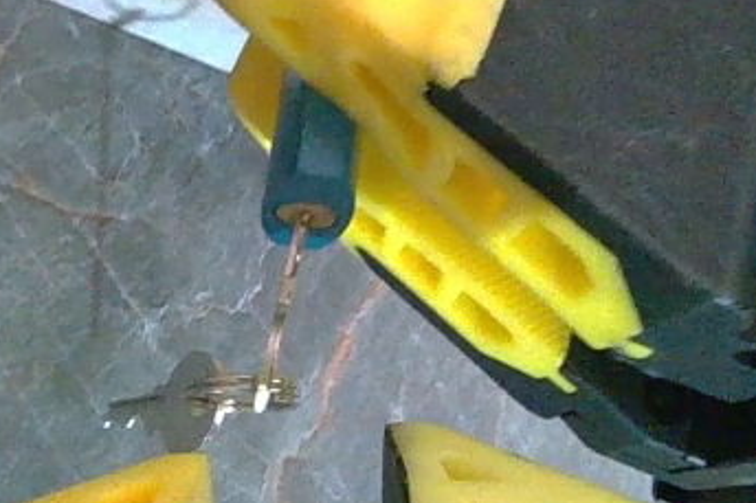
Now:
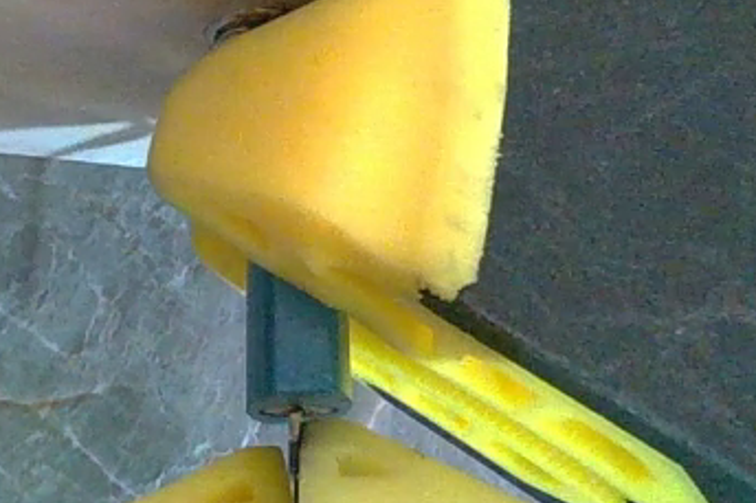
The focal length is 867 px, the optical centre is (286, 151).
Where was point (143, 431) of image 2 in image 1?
[156, 265]
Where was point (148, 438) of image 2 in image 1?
[159, 271]
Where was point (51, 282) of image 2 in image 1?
[98, 115]
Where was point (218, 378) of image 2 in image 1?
[226, 242]
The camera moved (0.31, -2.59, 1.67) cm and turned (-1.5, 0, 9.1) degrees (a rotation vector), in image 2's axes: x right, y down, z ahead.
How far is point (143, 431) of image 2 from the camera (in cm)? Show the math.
Same point in image 1: (156, 265)
Lens distortion: small
Without the rotation = (156, 265) rotated by (1.5, 0, -9.1) degrees = (174, 261)
Shift in y = 261 - 431 = -170 px
Pixels from centre = 261 - 151 = 110 px
Depth = (focal length * move down - pixels from centre * move ahead) / shift = (867 * (-2.59) - 110 * 1.67) / (-170) = (-2245.53 - 183.7) / (-170) = -2429.23 / (-170) = 14.3 cm
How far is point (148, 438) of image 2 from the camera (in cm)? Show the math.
Same point in image 1: (159, 271)
Lens distortion: small
Without the rotation = (159, 271) rotated by (1.5, 0, -9.1) degrees = (178, 267)
Shift in y = 267 - 438 = -171 px
Pixels from centre = 267 - 151 = 116 px
Depth = (focal length * move down - pixels from centre * move ahead) / shift = (867 * (-2.59) - 116 * 1.67) / (-171) = (-2245.53 - 193.72) / (-171) = -2439.25 / (-171) = 14.3 cm
